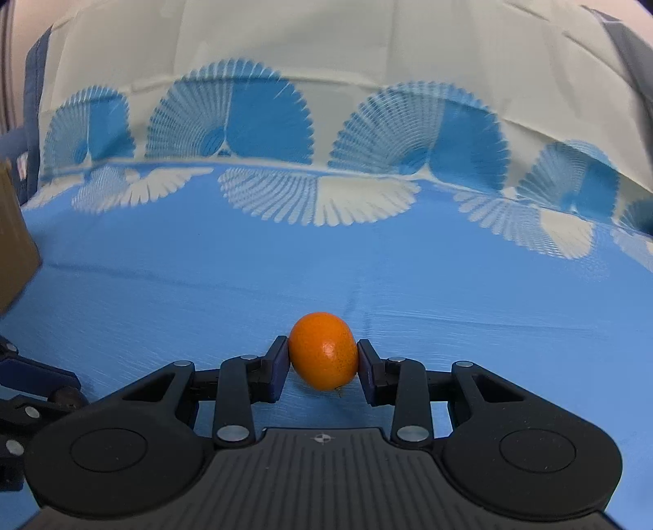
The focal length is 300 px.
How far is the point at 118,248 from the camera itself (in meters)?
0.258

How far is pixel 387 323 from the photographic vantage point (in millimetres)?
201

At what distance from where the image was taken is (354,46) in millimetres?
332

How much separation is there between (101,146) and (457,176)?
595 mm

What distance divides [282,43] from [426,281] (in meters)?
0.369

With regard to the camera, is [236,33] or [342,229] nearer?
[342,229]

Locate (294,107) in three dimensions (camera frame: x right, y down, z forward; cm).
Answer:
(-4.1, -22.9, 37.6)

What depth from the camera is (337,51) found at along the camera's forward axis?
337mm

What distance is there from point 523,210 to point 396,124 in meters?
0.216

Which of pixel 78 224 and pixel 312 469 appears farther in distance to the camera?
pixel 78 224

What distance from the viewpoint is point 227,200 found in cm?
33.5

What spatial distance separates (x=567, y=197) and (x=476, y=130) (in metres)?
0.210

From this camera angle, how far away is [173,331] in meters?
0.186

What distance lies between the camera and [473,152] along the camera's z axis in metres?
0.376

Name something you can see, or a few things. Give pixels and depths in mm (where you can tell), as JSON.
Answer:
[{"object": "orange oval fruit", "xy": [325, 351], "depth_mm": 124}, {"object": "box", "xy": [12, 245]}]

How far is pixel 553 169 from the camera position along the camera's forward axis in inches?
14.37

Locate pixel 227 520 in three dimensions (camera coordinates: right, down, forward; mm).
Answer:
(-15, 37, 33)

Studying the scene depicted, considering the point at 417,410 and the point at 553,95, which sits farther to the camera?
the point at 553,95
